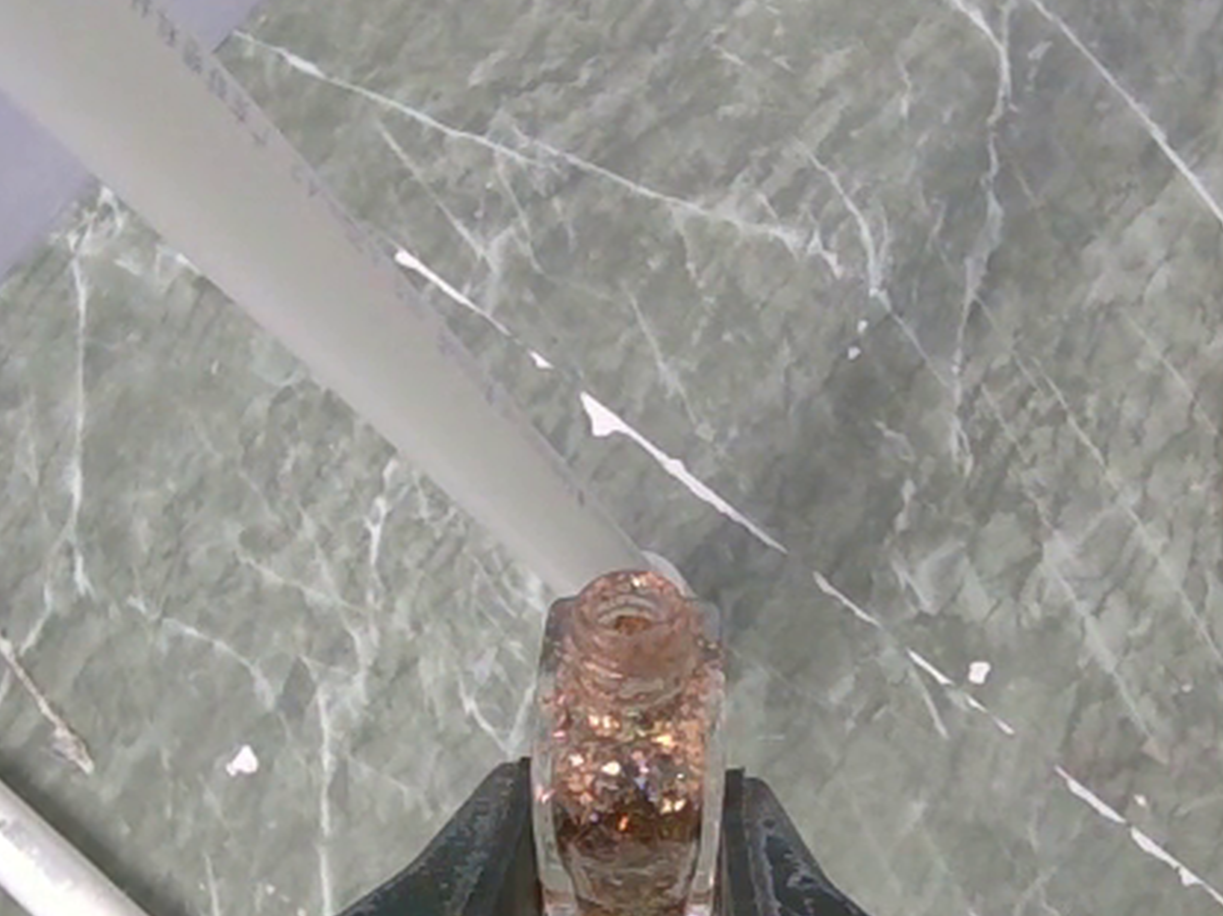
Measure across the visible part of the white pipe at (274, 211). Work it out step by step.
Actual span ≈ 2.4 cm
Endpoints: (211, 281), (311, 172)
Apparent span = √((311 − 211)² + (281 − 172)²) = 148 px
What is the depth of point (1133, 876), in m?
0.363
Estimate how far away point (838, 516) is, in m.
0.421
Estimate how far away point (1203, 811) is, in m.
0.364
